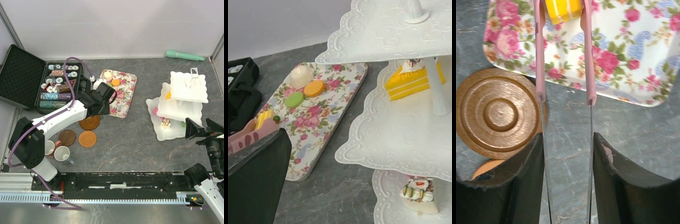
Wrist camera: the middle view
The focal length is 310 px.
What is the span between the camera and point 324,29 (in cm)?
84.7

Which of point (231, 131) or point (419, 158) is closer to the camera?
point (419, 158)

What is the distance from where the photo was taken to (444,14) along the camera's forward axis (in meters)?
0.258

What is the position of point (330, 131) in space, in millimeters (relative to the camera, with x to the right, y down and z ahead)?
(-14, 36, 575)

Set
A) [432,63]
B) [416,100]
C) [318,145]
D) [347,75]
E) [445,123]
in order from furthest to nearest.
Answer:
[347,75] > [318,145] > [416,100] > [445,123] > [432,63]

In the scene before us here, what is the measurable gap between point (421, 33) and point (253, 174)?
193 mm

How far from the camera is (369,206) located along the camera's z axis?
45.5cm

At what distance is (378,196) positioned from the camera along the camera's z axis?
436 millimetres

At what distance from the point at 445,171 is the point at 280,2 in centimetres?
67.7

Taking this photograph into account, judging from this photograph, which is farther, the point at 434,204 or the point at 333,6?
the point at 333,6

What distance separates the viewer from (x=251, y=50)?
3.153 feet

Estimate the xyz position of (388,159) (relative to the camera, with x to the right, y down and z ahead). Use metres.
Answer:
(0.052, 0.050, 0.330)

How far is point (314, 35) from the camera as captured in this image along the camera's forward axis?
87.1cm

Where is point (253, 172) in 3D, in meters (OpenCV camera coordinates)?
(-0.028, 0.020, 0.108)

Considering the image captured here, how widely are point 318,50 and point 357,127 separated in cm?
49.7

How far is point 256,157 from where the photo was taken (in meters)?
0.111

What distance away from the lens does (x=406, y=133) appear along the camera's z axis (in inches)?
13.68

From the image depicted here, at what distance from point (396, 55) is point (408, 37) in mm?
27

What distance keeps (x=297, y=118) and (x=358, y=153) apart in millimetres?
325

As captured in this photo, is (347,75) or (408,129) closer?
(408,129)

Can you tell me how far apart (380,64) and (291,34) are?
324 mm

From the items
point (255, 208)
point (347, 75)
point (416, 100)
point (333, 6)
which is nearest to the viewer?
point (255, 208)

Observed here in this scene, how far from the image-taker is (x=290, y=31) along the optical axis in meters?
0.880
